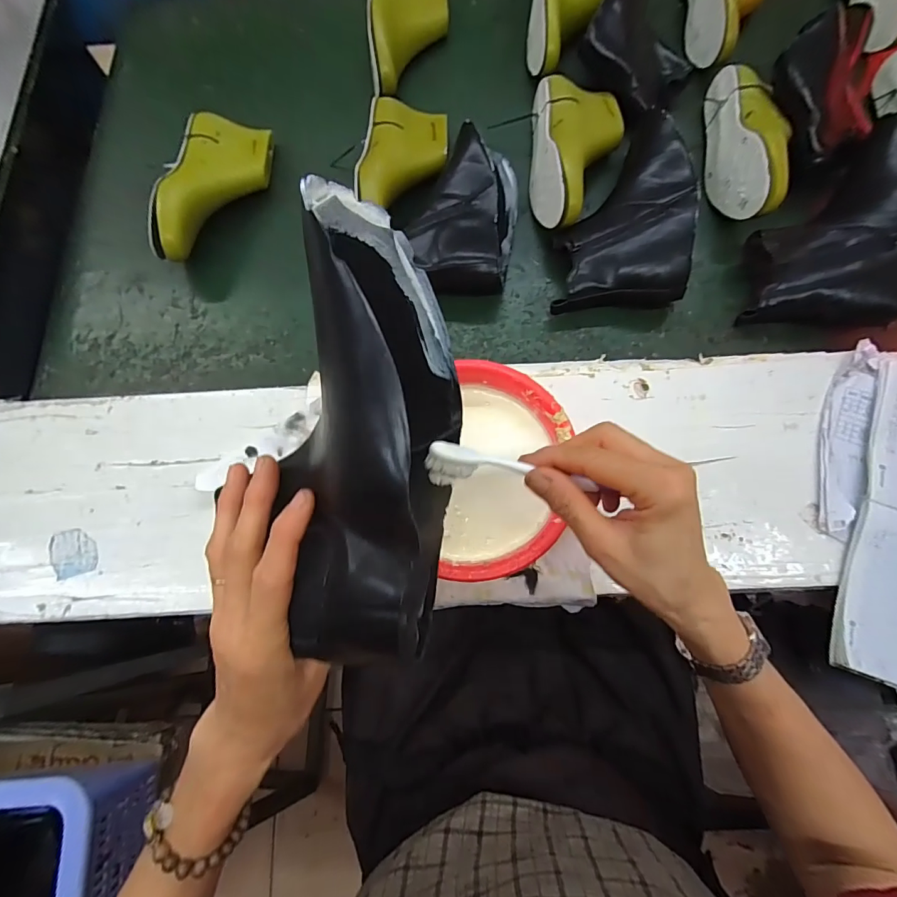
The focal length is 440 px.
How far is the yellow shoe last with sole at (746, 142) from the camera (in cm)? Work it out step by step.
Opposite edges: (743, 64), (745, 220)
Actual span ~ 19.4 cm
Span in pixels = sqrt((745 - 743)**2 + (220 - 64)**2) = 156 px
Distance from the camera = focal length * actual span / span in pixels = 440 * 19.4 / 156 = 54.7 cm
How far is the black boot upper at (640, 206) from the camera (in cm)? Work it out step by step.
Opposite edges: (651, 109), (649, 308)
Actual span ~ 23.9 cm
Span in pixels = sqrt((651 - 649)**2 + (308 - 109)**2) = 199 px
Distance from the camera = focal length * actual span / span in pixels = 440 * 23.9 / 199 = 52.8 cm
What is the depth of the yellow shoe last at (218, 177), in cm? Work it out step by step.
Opposite edges: (244, 125), (172, 261)
Actual span ~ 20.1 cm
Span in pixels = sqrt((244 - 172)**2 + (261 - 125)**2) = 154 px
Distance from the camera = focal length * actual span / span in pixels = 440 * 20.1 / 154 = 57.4 cm
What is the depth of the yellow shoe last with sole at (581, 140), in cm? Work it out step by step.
Opposite edges: (561, 75), (554, 229)
Actual span ~ 19.4 cm
Span in pixels = sqrt((561 - 554)**2 + (229 - 75)**2) = 154 px
Distance from the camera = focal length * actual span / span in pixels = 440 * 19.4 / 154 = 55.4 cm
